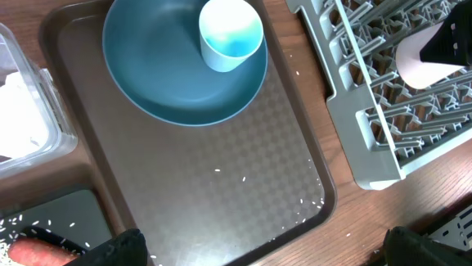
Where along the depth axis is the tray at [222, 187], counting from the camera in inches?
15 in
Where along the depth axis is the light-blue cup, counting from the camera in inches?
13 in
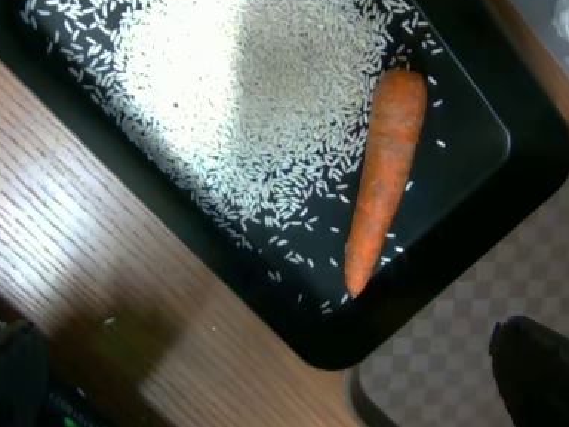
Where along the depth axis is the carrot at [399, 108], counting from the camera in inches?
10 in
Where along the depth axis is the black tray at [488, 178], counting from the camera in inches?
11 in
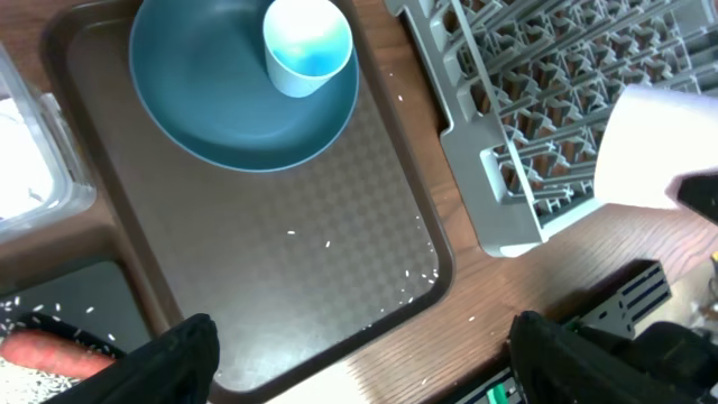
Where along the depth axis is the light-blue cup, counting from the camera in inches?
13 in
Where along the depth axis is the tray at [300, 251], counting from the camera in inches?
15 in
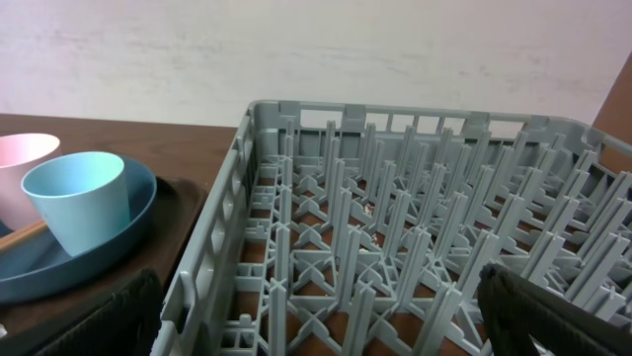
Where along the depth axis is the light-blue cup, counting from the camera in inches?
12 in
